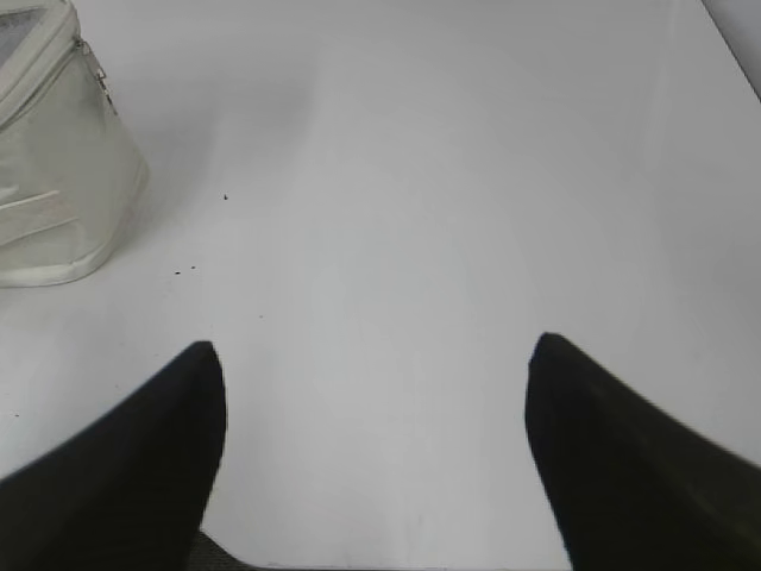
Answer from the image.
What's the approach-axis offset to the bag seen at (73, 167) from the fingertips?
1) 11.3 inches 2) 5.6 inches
1
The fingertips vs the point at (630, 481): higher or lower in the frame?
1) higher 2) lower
1
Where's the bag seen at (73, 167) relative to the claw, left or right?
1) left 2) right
1
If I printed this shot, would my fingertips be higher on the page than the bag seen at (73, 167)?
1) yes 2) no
2
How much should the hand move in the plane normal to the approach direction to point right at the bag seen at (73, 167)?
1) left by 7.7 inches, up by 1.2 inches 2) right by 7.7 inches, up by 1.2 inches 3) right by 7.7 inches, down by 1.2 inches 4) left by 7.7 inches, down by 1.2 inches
4
